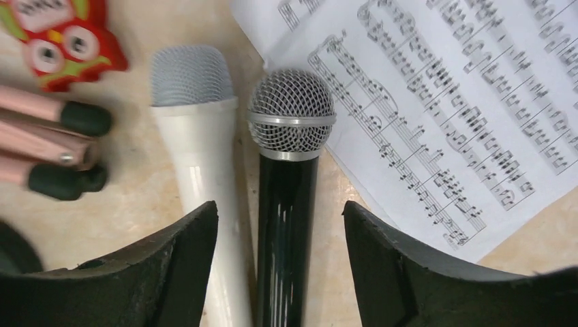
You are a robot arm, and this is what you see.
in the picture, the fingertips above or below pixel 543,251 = above
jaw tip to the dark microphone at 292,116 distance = 1.8 inches
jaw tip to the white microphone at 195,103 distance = 2.7 inches
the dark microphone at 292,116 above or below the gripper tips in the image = above
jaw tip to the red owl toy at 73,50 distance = 5.9 inches
